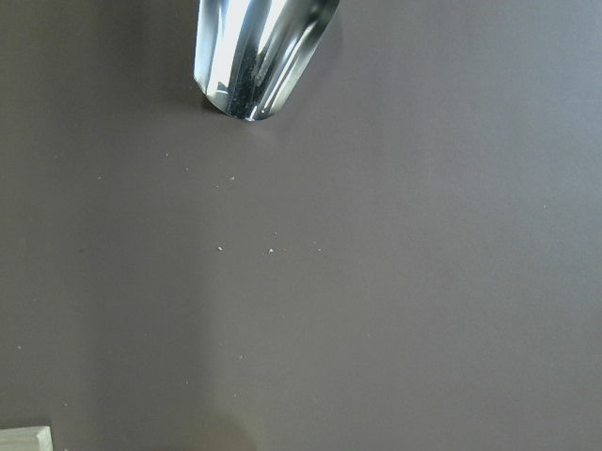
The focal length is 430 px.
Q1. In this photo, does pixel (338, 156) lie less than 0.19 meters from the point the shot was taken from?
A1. Nope.

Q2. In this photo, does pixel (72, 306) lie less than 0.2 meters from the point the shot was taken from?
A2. Nope.

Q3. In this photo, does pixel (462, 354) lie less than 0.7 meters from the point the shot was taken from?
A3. Yep.

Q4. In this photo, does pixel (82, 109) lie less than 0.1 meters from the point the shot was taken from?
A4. Nope.

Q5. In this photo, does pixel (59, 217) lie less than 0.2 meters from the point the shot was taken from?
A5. Nope.

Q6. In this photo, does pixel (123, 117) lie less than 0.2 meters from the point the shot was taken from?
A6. Nope.

